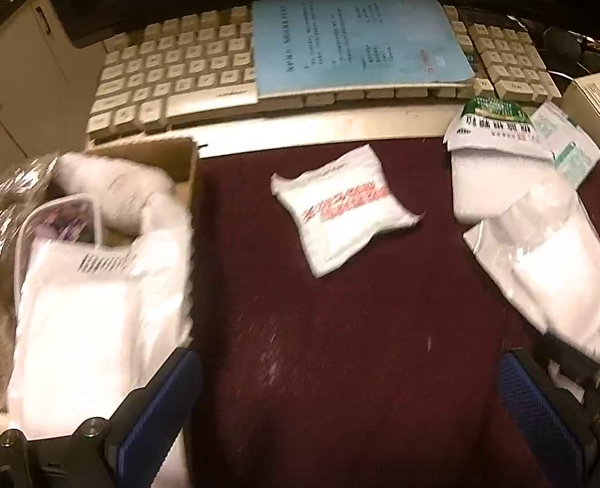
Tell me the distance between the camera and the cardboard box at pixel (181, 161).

About 22.5 cm.

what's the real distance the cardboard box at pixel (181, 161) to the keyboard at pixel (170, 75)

About 9.7 cm.

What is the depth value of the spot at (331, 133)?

About 25.7 cm.

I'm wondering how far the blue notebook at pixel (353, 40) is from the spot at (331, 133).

About 8.3 cm.

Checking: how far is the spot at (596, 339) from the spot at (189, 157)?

About 29.2 cm.

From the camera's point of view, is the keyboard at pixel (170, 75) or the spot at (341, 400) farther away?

The keyboard at pixel (170, 75).

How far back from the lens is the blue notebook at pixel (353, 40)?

About 25.1 cm.

